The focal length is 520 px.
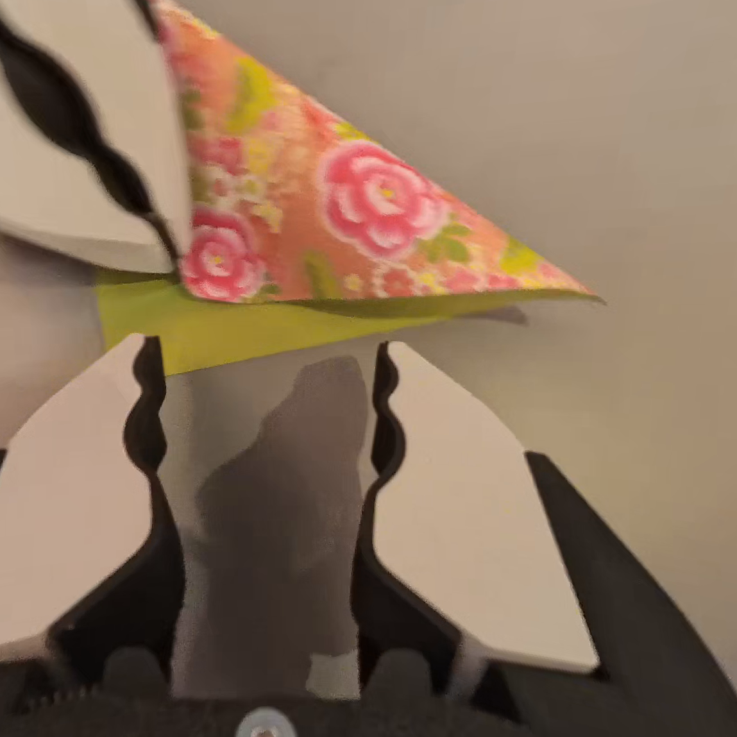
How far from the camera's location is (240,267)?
156mm

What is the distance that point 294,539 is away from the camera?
0.15 m

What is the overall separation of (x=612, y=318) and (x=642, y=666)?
0.13 metres

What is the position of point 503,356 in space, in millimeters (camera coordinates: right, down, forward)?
(39, -3, 172)

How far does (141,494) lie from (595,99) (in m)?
0.19

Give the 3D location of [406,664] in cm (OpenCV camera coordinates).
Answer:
(0.4, 3.4, 5.9)

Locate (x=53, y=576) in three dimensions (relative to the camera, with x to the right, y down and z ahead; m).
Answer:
(-0.041, 0.027, 0.060)

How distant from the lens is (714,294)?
18.8cm

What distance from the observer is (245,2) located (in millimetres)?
178

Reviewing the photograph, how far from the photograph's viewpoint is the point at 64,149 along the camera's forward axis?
0.11 metres

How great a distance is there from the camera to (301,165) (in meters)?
0.14

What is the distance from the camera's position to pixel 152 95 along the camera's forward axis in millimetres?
122

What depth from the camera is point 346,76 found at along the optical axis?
0.18 metres

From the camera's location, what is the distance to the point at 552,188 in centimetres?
18.5
